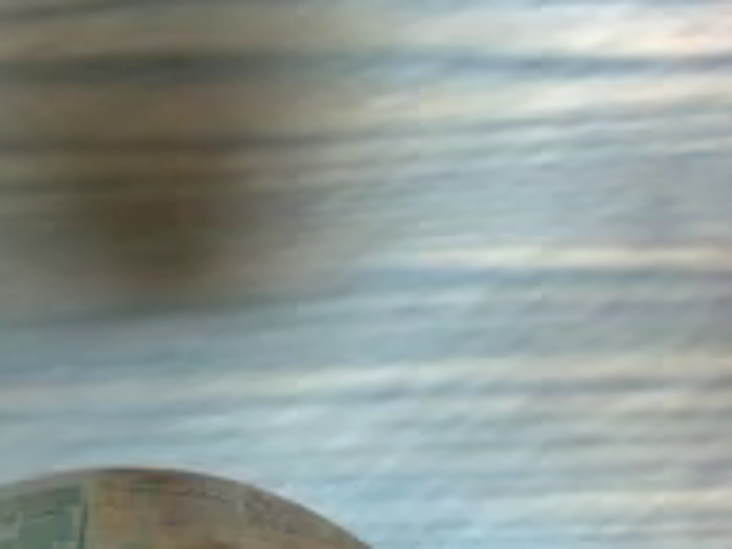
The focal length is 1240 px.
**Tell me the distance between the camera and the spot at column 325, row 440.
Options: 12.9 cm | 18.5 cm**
18.5 cm

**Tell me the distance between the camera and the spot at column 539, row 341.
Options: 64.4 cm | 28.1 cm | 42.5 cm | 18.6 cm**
18.6 cm

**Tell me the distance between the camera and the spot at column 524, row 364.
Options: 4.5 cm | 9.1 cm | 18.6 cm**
18.6 cm

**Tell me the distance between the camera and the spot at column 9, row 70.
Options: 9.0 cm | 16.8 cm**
16.8 cm

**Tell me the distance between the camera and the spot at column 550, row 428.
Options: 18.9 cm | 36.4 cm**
18.9 cm

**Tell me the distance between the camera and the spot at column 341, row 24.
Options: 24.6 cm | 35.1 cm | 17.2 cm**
17.2 cm

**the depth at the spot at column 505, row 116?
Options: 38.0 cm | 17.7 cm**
17.7 cm

